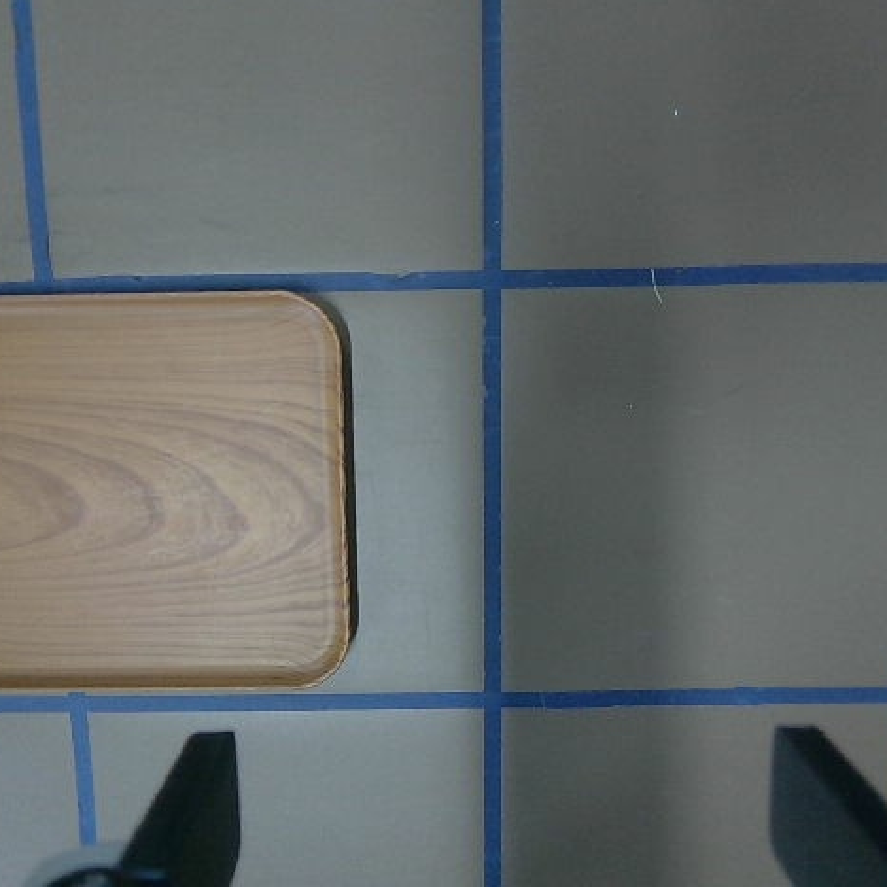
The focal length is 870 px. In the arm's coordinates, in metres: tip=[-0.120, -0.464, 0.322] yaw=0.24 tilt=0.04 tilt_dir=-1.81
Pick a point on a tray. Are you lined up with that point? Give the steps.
Tray: at (82, 490)
Going straight down, the gripper lands at: (465, 453)
Offset right in the image ≈ -0.216 m
Offset up in the image ≈ -0.020 m
Image right, in the arm's axes = (cos(yaw), sin(yaw)) = (cos(0.24), sin(0.24)) = (0.971, 0.238)
Image up, in the arm's axes = (-sin(yaw), cos(yaw)) = (-0.238, 0.971)
Move = offset right * image right + offset up * image up = -0.216 * (0.971, 0.238) + (-0.020) * (-0.238, 0.971) = (-0.205, -0.071) m
Goal = tip + move = (-0.120, -0.464) + (-0.205, -0.071) = (-0.325, -0.535) m
Length of the move = sqrt((-0.205)^2 + (-0.071)^2) = 0.217 m
Lined up (within 0.02 m)? 0.217 >= 0.02, so no
